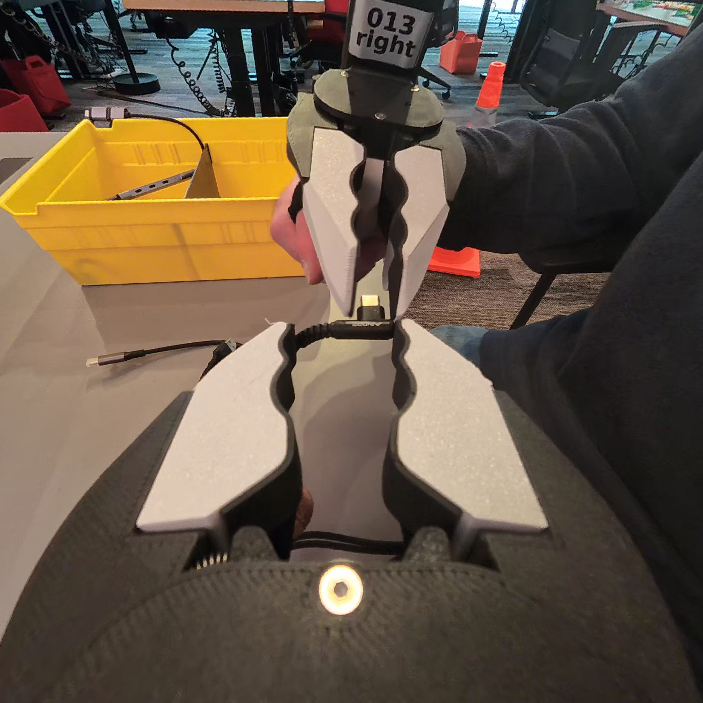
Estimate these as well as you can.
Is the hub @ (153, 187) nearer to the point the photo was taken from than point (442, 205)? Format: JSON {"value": false}
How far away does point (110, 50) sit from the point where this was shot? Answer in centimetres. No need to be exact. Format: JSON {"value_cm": 346}
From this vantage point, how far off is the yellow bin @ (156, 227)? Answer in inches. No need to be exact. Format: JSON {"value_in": 13}
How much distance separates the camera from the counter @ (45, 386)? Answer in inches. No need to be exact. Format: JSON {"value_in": 12}
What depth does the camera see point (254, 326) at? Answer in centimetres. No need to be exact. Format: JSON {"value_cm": 35}
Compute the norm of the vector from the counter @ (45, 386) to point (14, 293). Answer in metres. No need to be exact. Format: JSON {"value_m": 0.16}
